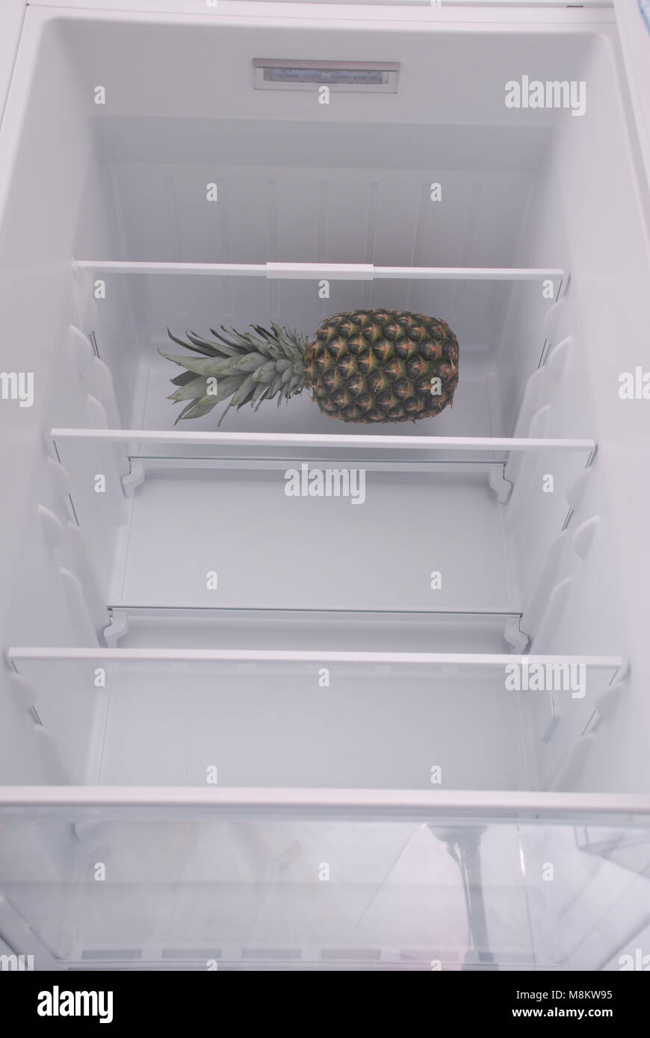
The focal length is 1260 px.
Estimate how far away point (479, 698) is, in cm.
114.5
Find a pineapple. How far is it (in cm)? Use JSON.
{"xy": [326, 367], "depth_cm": 115.4}
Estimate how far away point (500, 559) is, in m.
1.21
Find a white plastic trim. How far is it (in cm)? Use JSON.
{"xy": [320, 441], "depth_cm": 100.8}
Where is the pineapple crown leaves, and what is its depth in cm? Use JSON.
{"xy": [237, 369], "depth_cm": 117.9}
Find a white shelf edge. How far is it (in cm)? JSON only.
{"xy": [301, 658], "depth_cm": 92.2}
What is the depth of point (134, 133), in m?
1.12
